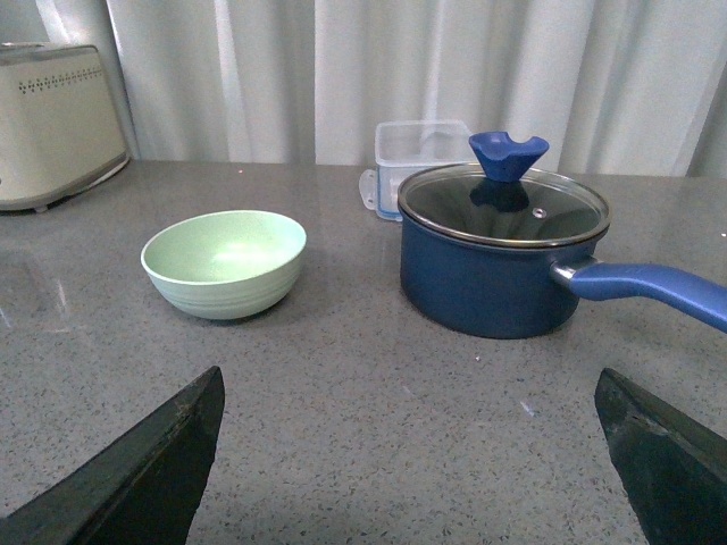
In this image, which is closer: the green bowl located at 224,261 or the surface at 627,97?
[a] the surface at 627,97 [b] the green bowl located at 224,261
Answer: b
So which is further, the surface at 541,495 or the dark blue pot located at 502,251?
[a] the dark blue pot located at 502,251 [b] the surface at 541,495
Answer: a
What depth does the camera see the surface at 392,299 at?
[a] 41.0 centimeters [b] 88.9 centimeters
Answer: a
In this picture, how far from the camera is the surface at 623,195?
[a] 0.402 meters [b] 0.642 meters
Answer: b
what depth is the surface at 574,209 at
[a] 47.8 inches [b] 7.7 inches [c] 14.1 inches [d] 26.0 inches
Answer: c
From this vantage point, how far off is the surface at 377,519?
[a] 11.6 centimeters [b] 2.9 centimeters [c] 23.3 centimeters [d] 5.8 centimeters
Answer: c
